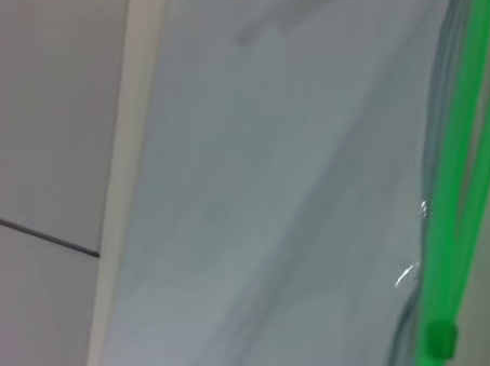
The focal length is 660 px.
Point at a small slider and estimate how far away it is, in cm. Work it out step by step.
Pixel: (437, 340)
Endpoints: (440, 358), (443, 319)
Size in the image = √((443 - 440)² + (358 - 319)²) = 39 px
Physical size ≈ 1.5 cm
Depth = focal length · physical size / size in the image = 660 · 1.5 / 39 = 25.4 cm
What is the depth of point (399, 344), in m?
0.27
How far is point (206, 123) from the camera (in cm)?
39.8
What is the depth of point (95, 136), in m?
0.45
